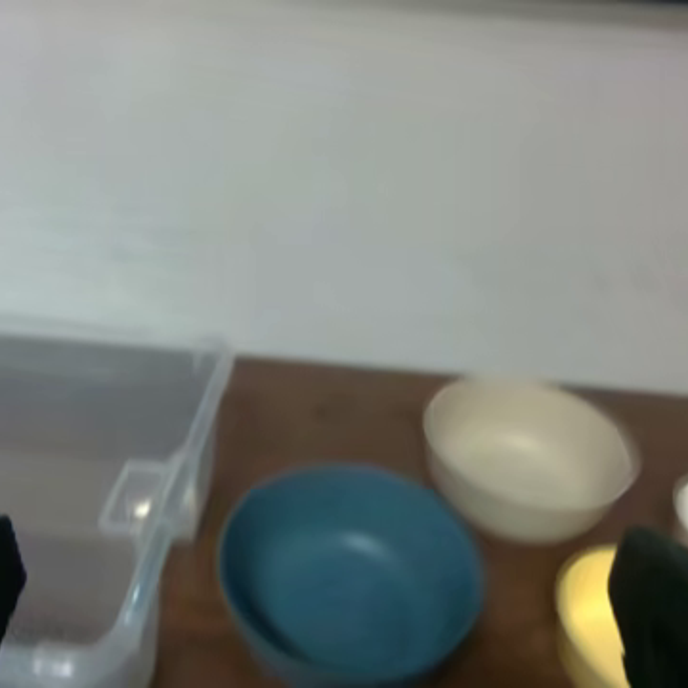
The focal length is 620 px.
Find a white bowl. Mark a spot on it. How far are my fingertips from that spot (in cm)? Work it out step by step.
Where the fingertips would meet: pixel (304, 569), depth ≈ 9.5 cm
White bowl: pixel (534, 465), depth ≈ 57.1 cm
Forward = object depth − fingertip depth = 57.1 − 9.5 = 47.6 cm
Right of the fingertips ≈ 21.1 cm
Down from the fingertips ≈ 8.0 cm
Total distance = √(forward² + right² + down²) = √(47.6² + 21.1² + 8.0²) = 52.7 cm
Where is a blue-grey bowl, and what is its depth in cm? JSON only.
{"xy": [346, 551], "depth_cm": 47.0}
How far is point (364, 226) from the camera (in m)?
0.609
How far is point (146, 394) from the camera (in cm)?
49.6
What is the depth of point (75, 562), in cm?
45.1
